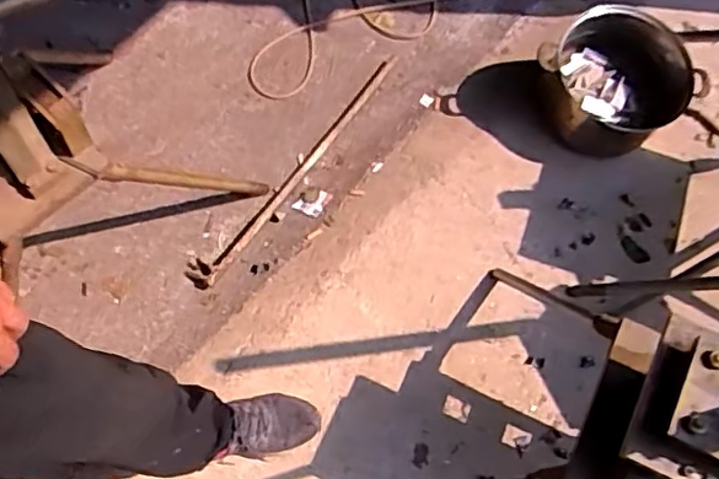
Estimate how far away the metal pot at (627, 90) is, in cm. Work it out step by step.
Endpoints: (539, 81), (696, 81)
Actual size ≈ 31.4 cm
Apparent size = 696 - 539 = 157 px
Focal length ≈ 700 px
Depth = focal length * actual size / apparent size = 700 * 31.4 / 157 = 140.0 cm
